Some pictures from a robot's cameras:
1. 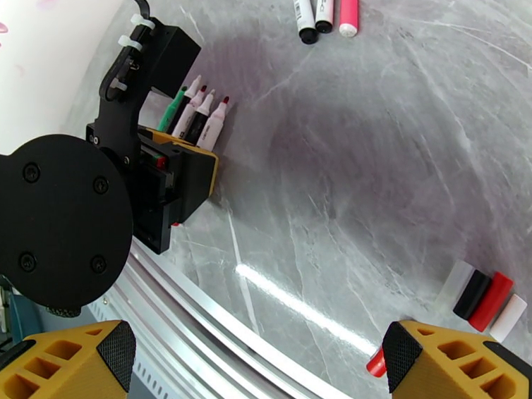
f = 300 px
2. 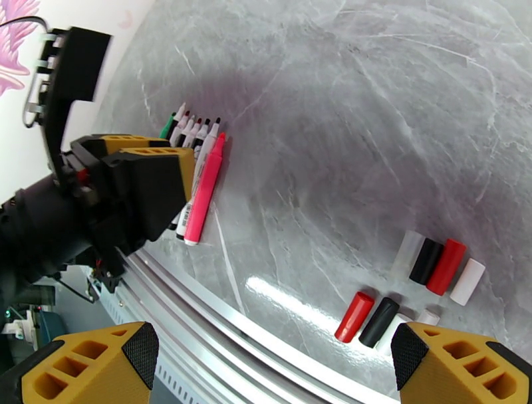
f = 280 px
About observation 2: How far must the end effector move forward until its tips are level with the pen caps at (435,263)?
about 7 cm
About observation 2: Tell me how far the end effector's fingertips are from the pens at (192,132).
about 27 cm
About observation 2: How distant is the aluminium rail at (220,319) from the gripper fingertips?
about 20 cm
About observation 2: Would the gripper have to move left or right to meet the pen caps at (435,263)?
right
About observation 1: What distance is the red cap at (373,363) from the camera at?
about 16 cm
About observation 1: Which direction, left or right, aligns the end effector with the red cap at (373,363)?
right
